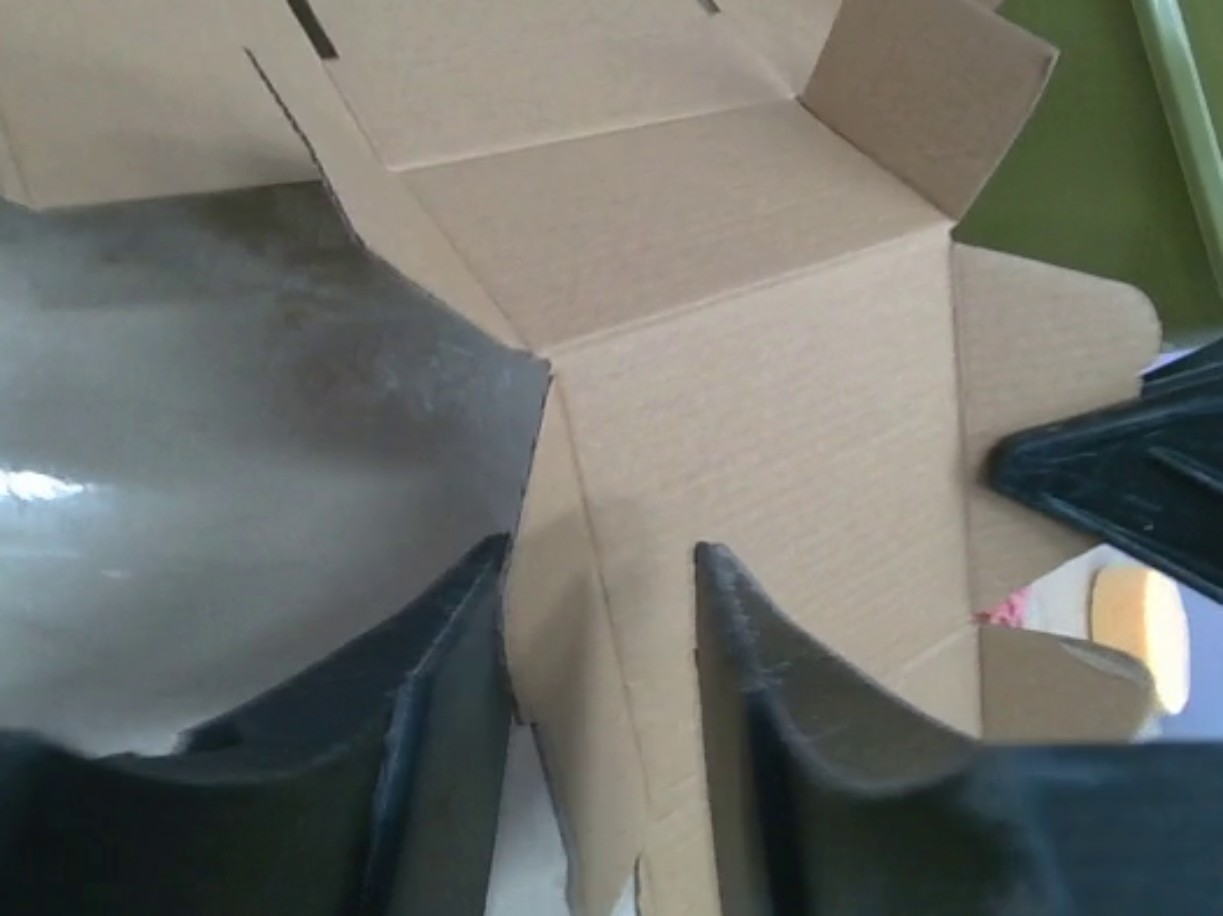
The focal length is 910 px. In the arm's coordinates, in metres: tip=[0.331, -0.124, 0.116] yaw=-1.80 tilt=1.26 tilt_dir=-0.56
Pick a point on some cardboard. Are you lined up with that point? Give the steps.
Cardboard: at (680, 154)
Spot straight below the gripper: (560, 562)
Offset right in the picture ≈ 0.027 m
Offset up in the picture ≈ 0.090 m
Picture right, in the arm's axes = (cos(yaw), sin(yaw)) = (cos(-1.80), sin(-1.80)) = (-0.227, -0.974)
Picture up, in the arm's axes = (-sin(yaw), cos(yaw)) = (0.974, -0.227)
Move = offset right · picture right + offset up · picture up = 0.027 · (-0.227, -0.974) + 0.090 · (0.974, -0.227) = (0.082, -0.047) m
New position = tip + move = (0.331, -0.124) + (0.082, -0.047) = (0.413, -0.171) m
Distance to move = √(0.082² + (-0.047)²) = 0.095 m
Lined up (within 0.02 m)? 0.095 ≥ 0.02, so no
